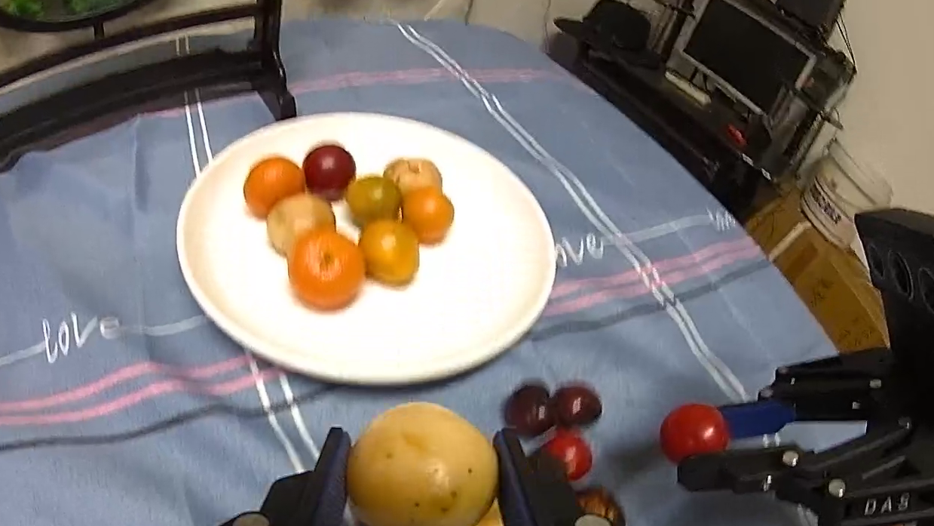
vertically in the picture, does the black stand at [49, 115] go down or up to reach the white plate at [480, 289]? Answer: Down.
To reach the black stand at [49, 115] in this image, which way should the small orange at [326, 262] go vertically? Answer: Up.
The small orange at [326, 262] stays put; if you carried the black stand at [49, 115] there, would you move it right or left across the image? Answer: Right.
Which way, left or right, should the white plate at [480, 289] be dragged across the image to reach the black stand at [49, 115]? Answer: Left.
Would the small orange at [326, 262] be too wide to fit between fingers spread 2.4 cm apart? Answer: Yes.
